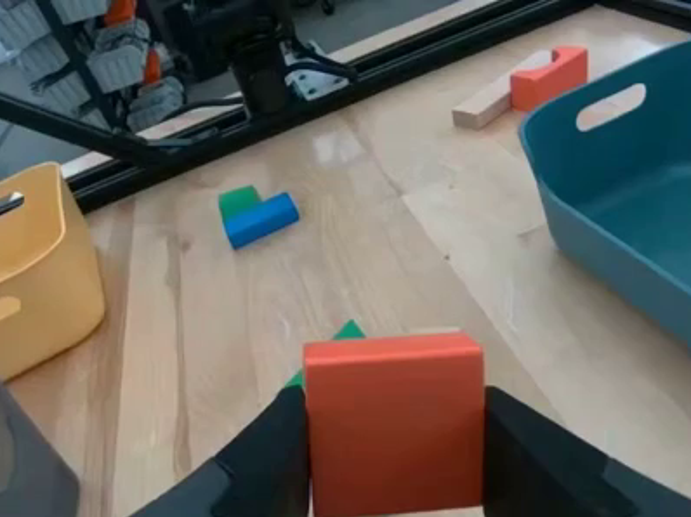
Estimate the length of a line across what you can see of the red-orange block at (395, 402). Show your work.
Actual size ≈ 3.0 cm
Edge pixels: (391, 337), (403, 512)
Size in the image = √((403 − 391)² + (512 − 337)²) = 175 px
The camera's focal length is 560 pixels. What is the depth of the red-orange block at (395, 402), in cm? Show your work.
Distance from the camera = focal length × actual size ÷ size in the image = 560 × 3.0 ÷ 175 = 9.6 cm
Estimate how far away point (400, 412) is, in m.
0.092
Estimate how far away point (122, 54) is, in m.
2.466
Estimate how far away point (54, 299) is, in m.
0.391
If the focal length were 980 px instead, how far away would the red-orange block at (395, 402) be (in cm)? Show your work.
Distance from the camera = focal length × actual size ÷ size in the image = 980 × 3.0 ÷ 175 = 16.8 cm
